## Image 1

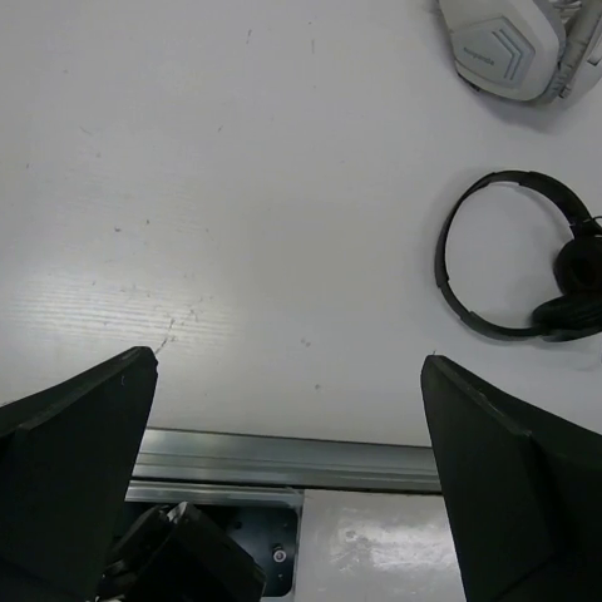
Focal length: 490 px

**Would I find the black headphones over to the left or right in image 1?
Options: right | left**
right

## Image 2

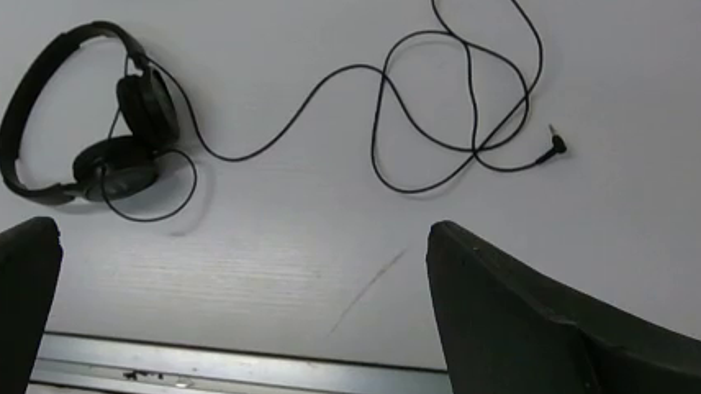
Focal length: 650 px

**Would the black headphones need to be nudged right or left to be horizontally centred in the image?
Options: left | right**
right

